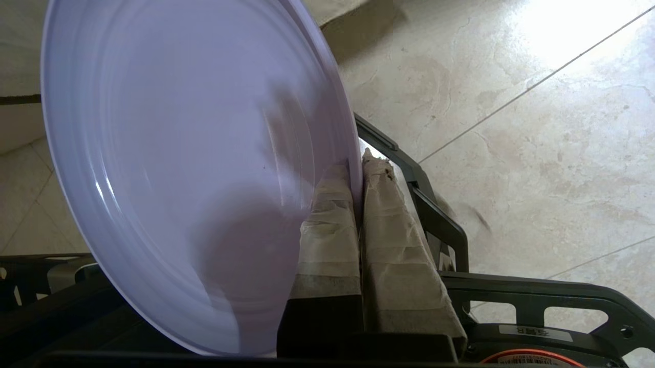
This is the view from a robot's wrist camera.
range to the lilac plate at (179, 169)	7.6 in
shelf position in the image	No shelf in view
